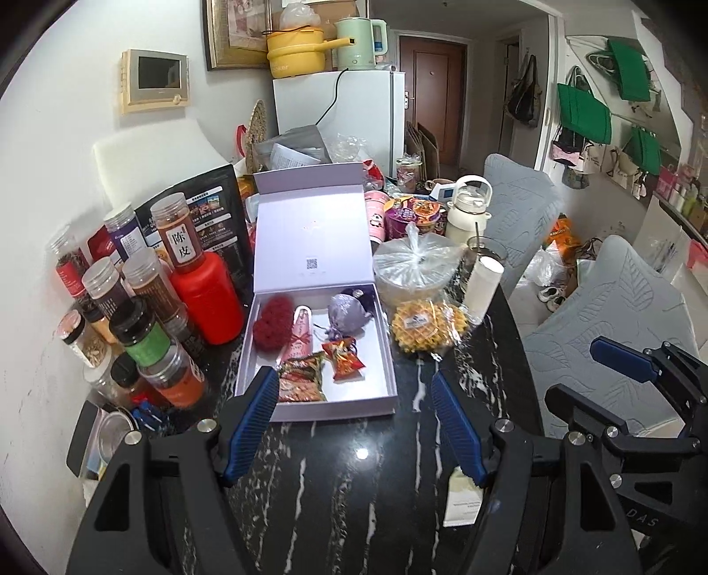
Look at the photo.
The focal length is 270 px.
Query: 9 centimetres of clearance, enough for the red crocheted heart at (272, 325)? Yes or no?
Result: Yes.
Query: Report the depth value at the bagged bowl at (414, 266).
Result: 45.0 centimetres.
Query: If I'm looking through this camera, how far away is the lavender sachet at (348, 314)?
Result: 43.8 centimetres.
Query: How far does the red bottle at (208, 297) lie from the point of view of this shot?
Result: 39.1 centimetres.
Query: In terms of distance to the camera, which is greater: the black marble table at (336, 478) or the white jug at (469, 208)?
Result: The white jug.
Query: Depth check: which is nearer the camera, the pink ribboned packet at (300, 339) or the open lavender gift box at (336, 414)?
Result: The open lavender gift box.
